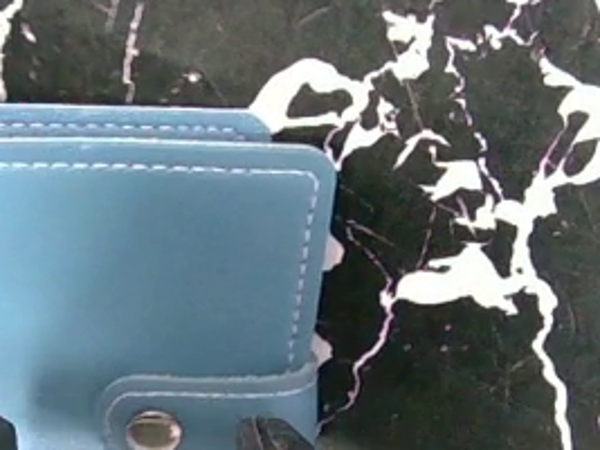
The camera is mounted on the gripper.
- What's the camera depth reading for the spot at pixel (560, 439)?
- 152 mm
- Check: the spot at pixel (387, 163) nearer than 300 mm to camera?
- yep
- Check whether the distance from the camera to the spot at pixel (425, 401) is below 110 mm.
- nope
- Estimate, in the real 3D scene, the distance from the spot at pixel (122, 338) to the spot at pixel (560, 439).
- 75 mm
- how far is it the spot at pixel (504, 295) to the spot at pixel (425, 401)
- 24 mm
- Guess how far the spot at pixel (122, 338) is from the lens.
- 145 mm
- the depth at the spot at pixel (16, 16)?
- 158 mm
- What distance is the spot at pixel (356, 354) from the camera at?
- 159 mm
